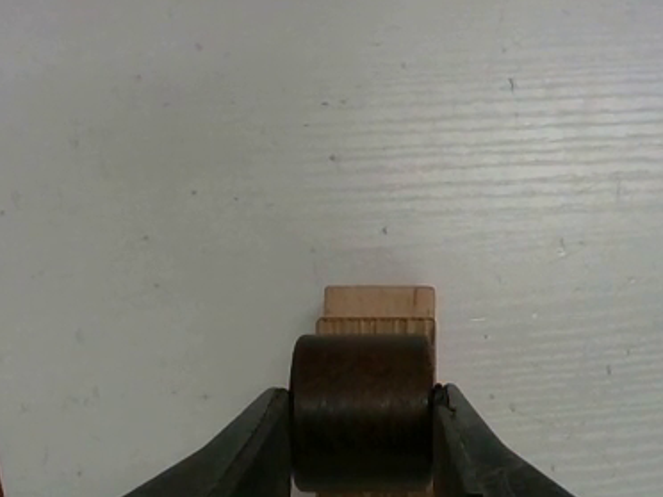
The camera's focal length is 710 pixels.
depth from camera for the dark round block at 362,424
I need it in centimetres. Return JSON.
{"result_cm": 14.3}
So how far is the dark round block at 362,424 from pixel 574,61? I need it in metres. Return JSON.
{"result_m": 0.140}
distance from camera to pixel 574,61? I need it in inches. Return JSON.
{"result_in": 8.6}
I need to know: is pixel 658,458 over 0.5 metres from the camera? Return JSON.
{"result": false}
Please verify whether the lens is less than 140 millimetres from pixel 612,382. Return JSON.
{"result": false}
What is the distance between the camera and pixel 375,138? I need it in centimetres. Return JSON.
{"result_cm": 22.3}
